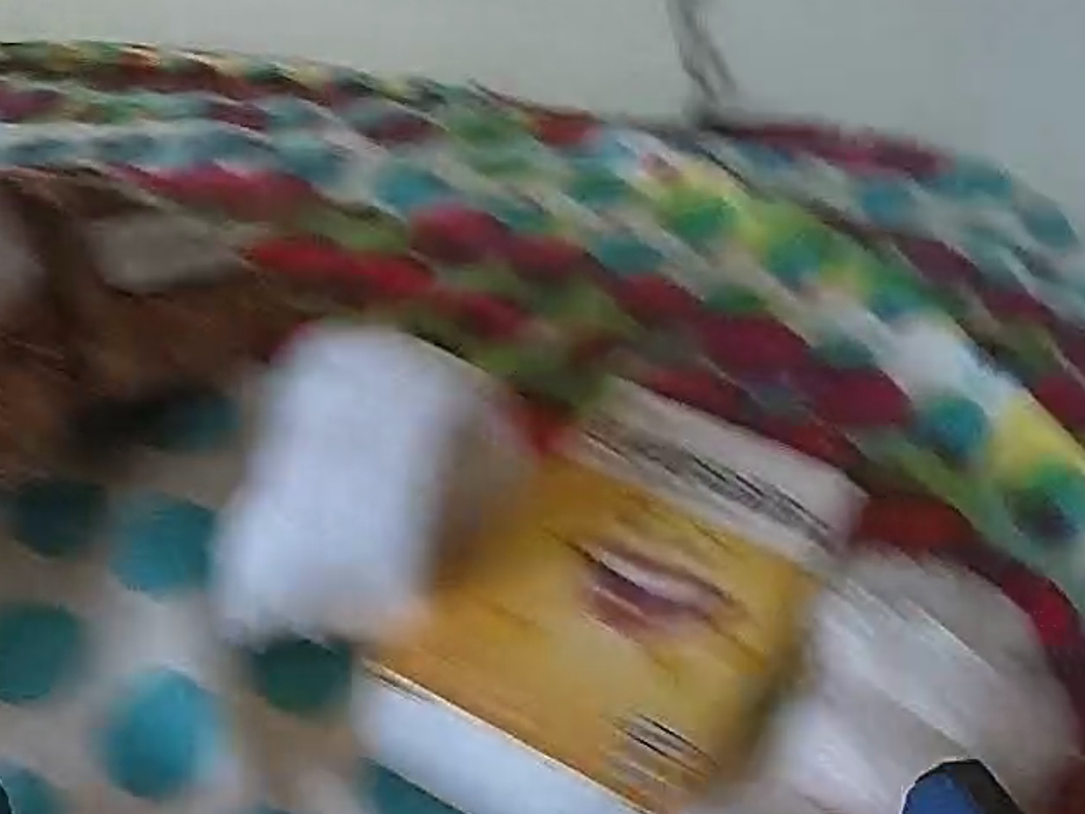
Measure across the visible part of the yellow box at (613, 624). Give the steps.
True span ≈ 5.5 cm
Endpoints: (470, 543), (768, 712)
Apparent span = √((768 - 470)² + (712 - 543)²) = 343 px
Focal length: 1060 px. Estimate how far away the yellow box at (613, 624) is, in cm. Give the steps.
Depth = focal length · true span / apparent span = 1060 · 5.5 / 343 = 17.0 cm
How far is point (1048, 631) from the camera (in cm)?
20.2
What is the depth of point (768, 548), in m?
0.176
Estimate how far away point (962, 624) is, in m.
0.152
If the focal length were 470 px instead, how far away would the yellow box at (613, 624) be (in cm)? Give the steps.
Depth = focal length · true span / apparent span = 470 · 5.5 / 343 = 7.5 cm
